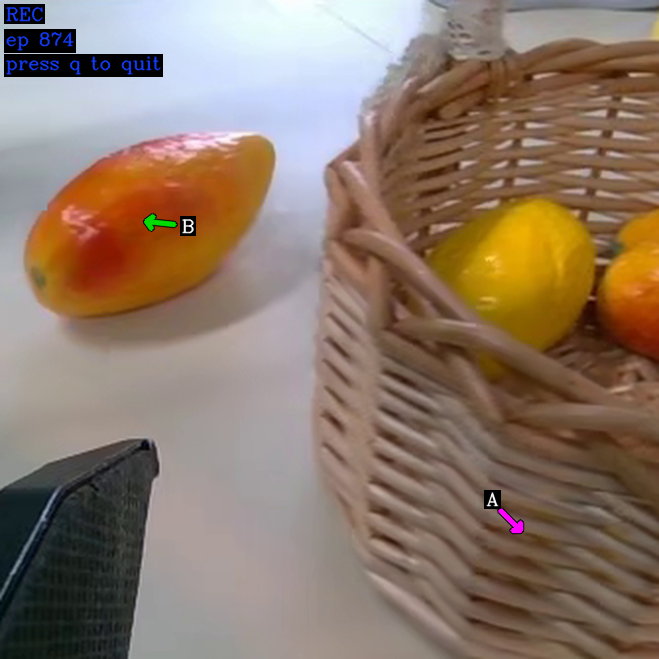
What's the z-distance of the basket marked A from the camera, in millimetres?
158
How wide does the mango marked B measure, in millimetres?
56
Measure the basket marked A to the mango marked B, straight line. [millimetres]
187
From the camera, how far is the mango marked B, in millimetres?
278
